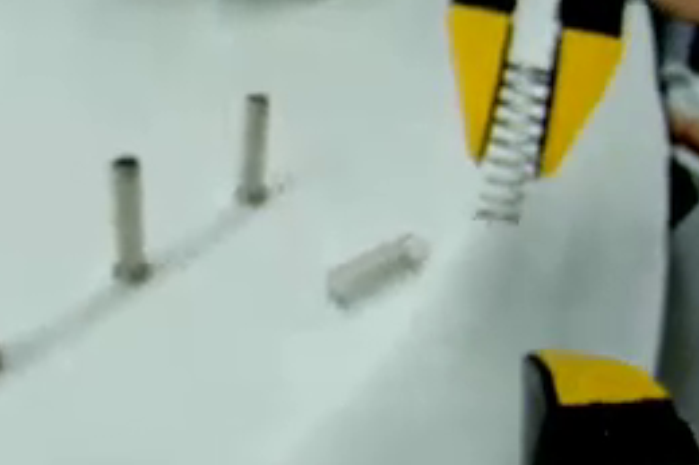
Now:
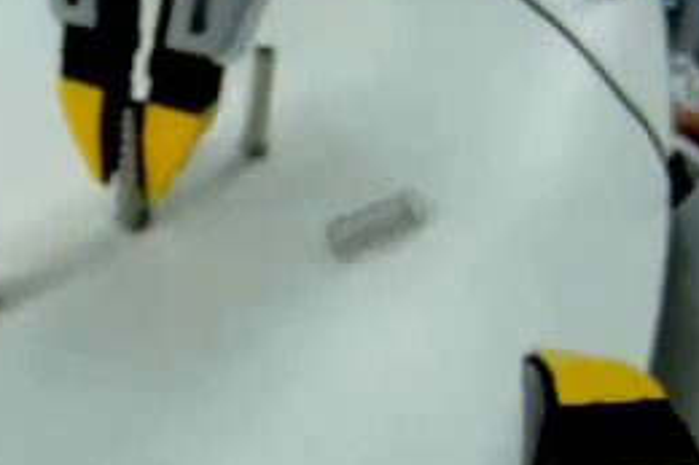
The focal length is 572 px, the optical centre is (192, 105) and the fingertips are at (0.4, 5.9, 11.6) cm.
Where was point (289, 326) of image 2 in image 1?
[286, 375]
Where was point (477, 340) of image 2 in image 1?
[474, 379]
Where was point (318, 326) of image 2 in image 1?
[315, 374]
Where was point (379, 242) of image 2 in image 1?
[376, 288]
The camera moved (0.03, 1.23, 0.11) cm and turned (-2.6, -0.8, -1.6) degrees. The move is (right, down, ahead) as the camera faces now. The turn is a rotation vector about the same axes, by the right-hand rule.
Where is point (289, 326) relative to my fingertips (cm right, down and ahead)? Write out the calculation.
In image 1: (286, 375)
Lens distortion: too large to triangulate
Estimated depth ≈ 19.5 cm
Right of the camera ≈ 3.5 cm
Down from the camera ≈ 8.0 cm
From the fingertips = (right, down, depth) - fingertips = (3.5, 8.0, 19.5) - (0.4, 5.9, 11.6) = (3.1, 2.1, 7.9) cm
Between the fingers? no
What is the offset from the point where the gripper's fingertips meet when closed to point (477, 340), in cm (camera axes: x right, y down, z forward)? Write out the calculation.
In image 1: (474, 379)
Lens distortion: too large to triangulate
Estimated depth ≈ 18.5 cm
Right of the camera ≈ 10.8 cm
Down from the camera ≈ 8.9 cm
From the fingertips = (right, down, depth) - fingertips = (10.8, 8.9, 18.5) - (0.4, 5.9, 11.6) = (10.4, 3.0, 6.9) cm
Between the fingers? no
